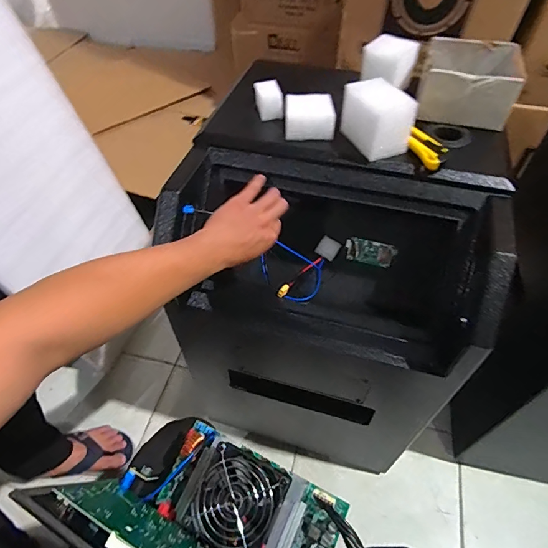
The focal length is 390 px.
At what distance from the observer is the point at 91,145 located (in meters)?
0.98

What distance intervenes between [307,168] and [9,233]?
0.65 m

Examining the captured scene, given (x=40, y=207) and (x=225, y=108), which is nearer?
(x=225, y=108)

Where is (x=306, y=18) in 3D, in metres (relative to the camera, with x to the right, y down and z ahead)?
(0.109, -0.850, 1.306)

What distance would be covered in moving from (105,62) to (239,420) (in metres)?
1.66

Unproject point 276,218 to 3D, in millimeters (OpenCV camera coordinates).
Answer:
(4, -80, 572)

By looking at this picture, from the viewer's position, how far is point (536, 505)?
0.92 metres

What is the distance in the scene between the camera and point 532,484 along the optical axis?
3.088 feet

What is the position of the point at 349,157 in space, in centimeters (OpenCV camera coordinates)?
(10.7, -16.4, 55.6)

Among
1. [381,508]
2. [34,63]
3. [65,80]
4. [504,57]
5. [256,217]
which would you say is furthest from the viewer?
[65,80]

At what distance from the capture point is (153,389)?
1.13 meters

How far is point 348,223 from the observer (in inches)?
26.98

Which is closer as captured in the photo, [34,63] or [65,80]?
[34,63]

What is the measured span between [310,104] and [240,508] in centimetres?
52.1

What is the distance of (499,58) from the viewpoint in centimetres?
61.1

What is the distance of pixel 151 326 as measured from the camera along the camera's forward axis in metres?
1.25

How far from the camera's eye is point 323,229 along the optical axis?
69.2cm

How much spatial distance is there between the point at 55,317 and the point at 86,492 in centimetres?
16.2

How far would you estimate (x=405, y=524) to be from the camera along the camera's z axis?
913 mm

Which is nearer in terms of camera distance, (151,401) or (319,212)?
(319,212)

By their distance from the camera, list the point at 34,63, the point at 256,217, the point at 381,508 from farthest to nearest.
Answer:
the point at 381,508, the point at 34,63, the point at 256,217

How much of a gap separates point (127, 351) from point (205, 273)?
83.7 centimetres

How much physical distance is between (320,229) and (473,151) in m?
0.26
